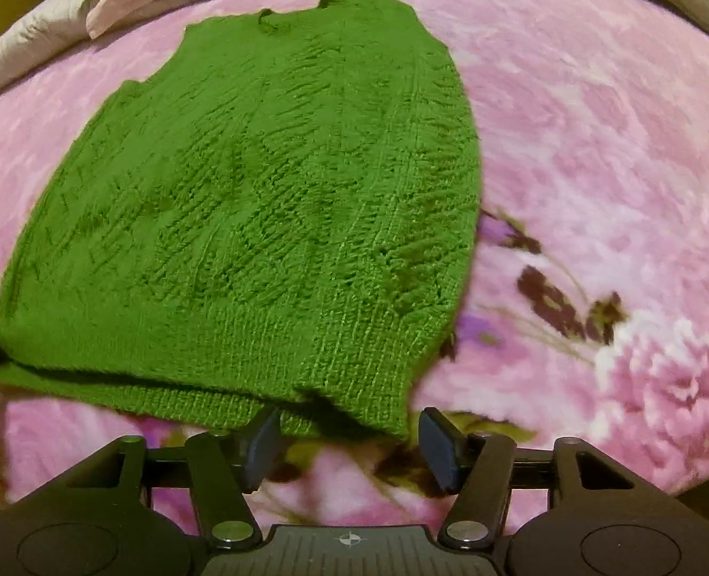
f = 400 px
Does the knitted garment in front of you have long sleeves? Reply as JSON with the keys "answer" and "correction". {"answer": "no", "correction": "The knitted garment is sleeveless."}
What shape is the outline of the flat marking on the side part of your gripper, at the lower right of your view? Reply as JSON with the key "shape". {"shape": "oval"}
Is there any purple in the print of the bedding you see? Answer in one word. Yes
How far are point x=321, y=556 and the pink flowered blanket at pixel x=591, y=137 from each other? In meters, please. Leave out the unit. 0.339
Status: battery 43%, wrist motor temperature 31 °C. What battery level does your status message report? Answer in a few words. 43% battery
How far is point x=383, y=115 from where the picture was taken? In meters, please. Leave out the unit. 0.287
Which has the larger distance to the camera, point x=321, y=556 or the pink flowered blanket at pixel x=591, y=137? pink flowered blanket at pixel x=591, y=137
